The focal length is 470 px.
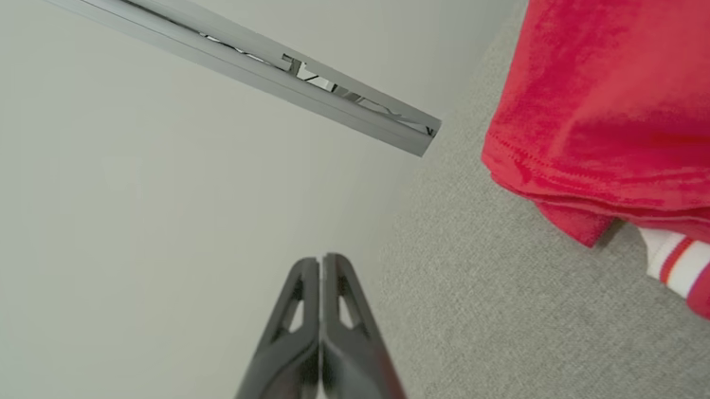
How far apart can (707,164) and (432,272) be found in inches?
7.44

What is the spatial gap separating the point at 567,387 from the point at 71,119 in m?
0.728

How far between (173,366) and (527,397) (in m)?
0.860

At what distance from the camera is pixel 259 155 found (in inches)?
28.48

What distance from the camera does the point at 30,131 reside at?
0.672m

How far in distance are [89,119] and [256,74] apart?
26.1 cm

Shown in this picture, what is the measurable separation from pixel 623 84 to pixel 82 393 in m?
1.090

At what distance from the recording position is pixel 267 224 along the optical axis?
0.773 metres

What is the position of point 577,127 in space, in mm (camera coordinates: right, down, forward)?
(84, -27, 187)

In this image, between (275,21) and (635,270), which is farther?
(275,21)

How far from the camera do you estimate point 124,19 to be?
0.623 m

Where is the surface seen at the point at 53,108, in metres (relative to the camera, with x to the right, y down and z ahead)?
(-0.445, -0.135, 0.663)

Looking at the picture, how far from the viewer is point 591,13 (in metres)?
0.188

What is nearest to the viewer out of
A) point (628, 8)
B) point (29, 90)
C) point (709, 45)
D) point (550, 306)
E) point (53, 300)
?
point (709, 45)

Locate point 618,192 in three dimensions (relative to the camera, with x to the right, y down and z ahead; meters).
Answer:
(0.092, -0.002, 0.171)

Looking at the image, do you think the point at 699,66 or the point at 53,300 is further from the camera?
the point at 53,300

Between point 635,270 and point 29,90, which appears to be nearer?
point 635,270

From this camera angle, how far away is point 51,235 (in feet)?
2.456

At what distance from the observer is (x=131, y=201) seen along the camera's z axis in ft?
2.419

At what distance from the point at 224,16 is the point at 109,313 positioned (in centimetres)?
57.1

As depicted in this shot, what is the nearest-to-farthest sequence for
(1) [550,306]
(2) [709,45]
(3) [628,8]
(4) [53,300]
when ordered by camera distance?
(2) [709,45], (3) [628,8], (1) [550,306], (4) [53,300]

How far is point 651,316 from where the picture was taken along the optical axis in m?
0.170

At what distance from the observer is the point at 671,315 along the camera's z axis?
0.164 m
